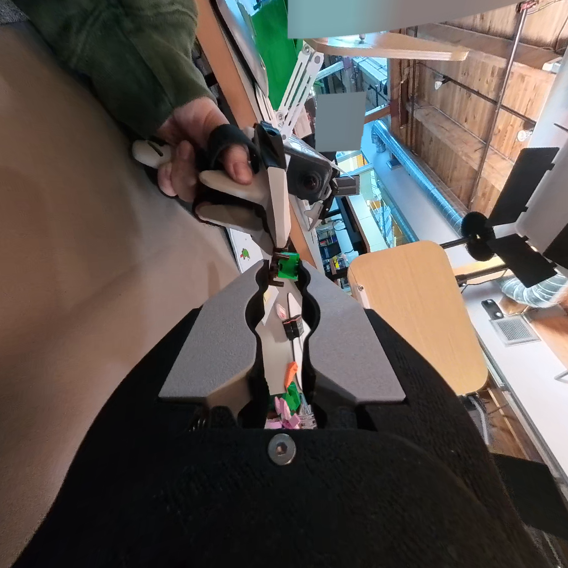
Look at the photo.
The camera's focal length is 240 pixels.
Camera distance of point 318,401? roughly 8 centimeters
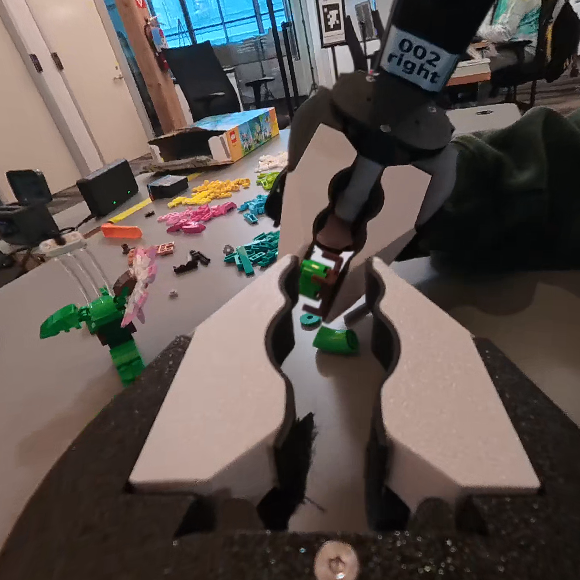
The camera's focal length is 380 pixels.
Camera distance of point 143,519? roughly 6 centimeters
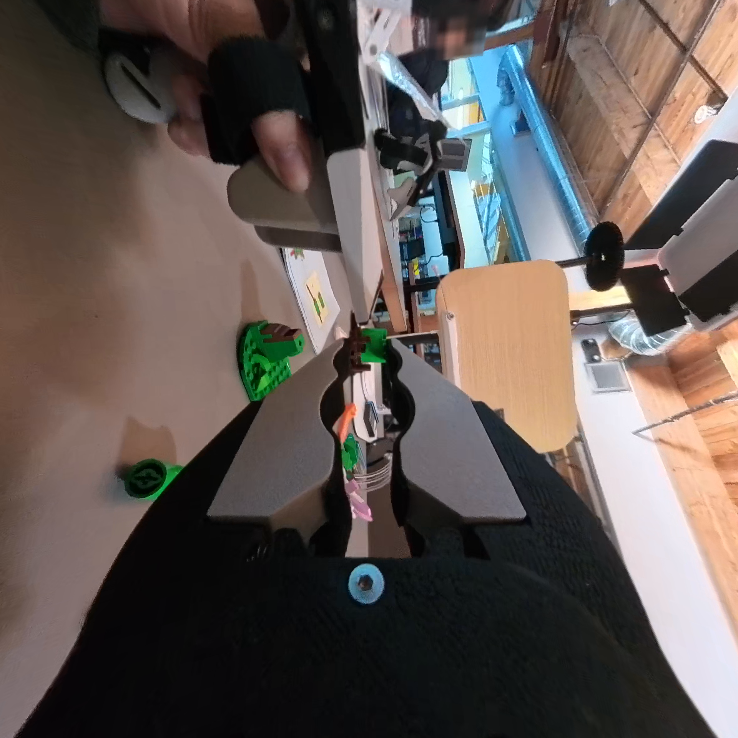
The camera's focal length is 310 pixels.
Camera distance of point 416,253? roughly 487 centimeters
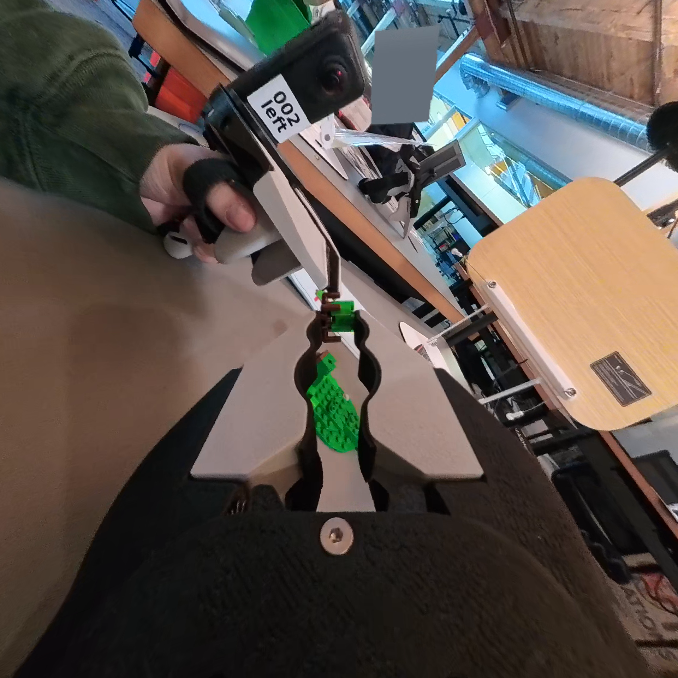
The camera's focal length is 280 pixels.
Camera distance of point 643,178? roughly 316 centimeters
